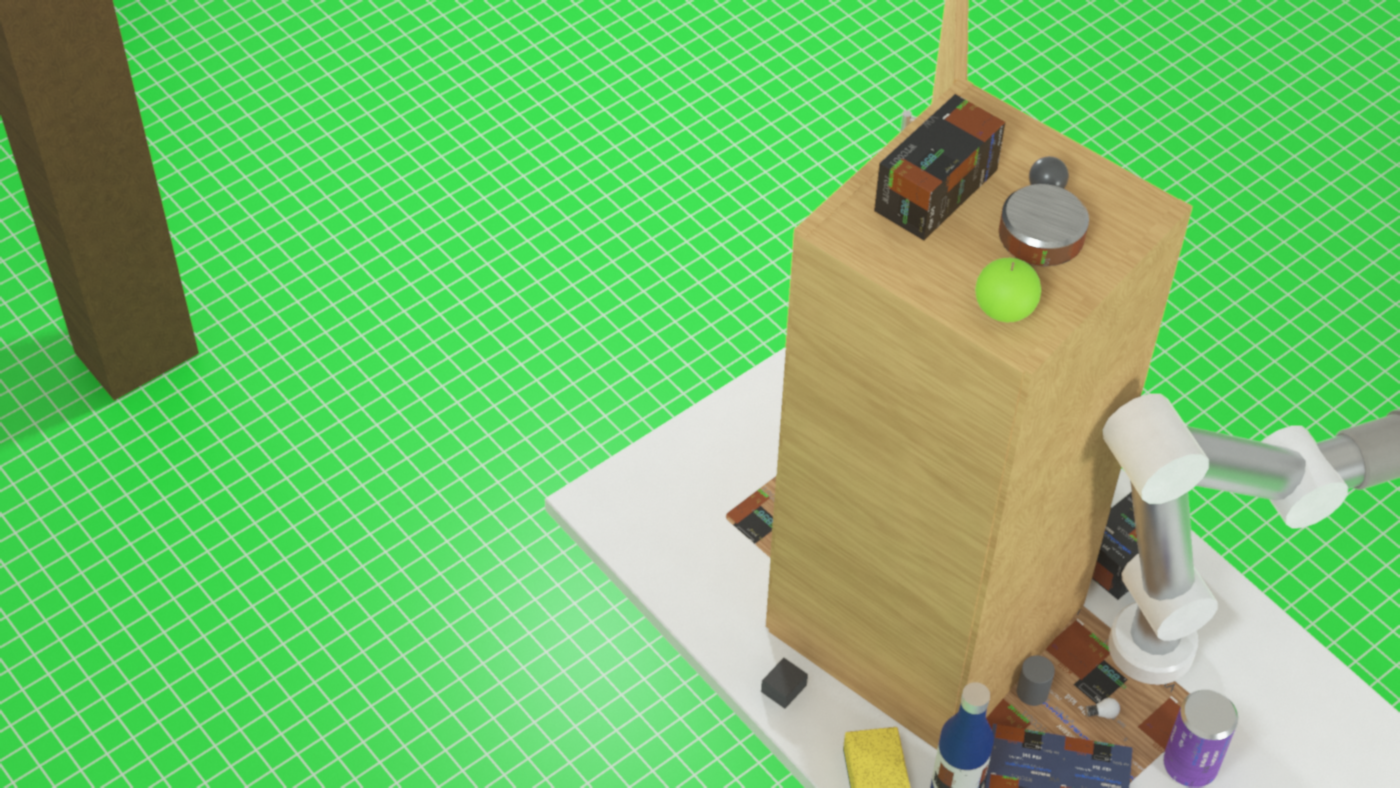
Q: distance camera the bottle located at (965, 743)
[m] Digits only.
A: 2.55
Q: Distance to the surface at (1062, 776) exceeds distance to the box located at (939, 166) by how much, in m? Digits only.
A: 0.47
Q: Is it the case that the can located at (1043, 225) lies farther from the camera than the surface at (471, 291)? True or false?
A: False
Q: Looking at this photo, what's the depth of the surface at (1192, 762), in m? Digits only.
A: 2.65
